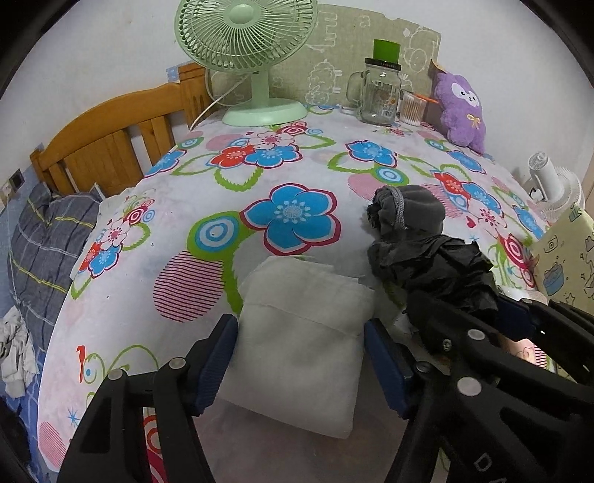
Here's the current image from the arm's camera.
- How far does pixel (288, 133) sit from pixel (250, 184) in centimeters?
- approximately 16.2 cm
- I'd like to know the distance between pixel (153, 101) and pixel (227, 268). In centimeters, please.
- approximately 58.4 cm
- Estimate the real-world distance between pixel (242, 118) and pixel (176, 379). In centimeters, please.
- approximately 42.6 cm
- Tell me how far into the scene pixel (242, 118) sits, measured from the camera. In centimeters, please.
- approximately 35.6 cm
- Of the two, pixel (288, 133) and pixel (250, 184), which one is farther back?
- pixel (288, 133)
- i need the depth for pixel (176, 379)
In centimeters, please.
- approximately 6.3 cm
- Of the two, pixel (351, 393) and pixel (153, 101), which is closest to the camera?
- pixel (351, 393)
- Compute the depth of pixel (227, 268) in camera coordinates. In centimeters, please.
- approximately 15.9 cm
